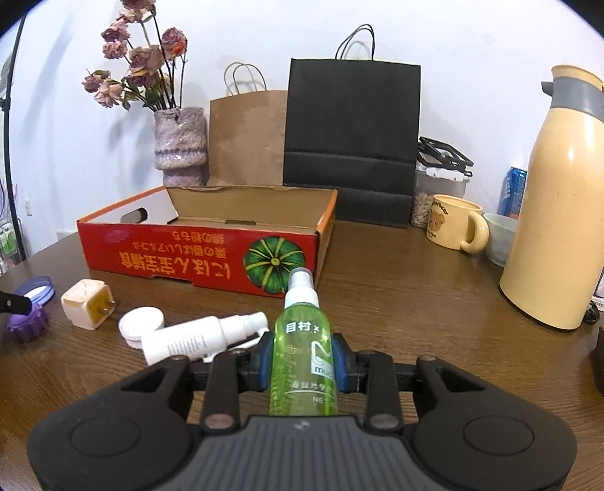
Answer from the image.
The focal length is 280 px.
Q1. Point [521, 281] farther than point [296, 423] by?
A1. 8.0 inches

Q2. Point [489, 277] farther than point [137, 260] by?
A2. 2.0 inches

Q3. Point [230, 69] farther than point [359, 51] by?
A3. 2.8 inches

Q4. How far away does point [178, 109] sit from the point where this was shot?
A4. 19.7 inches

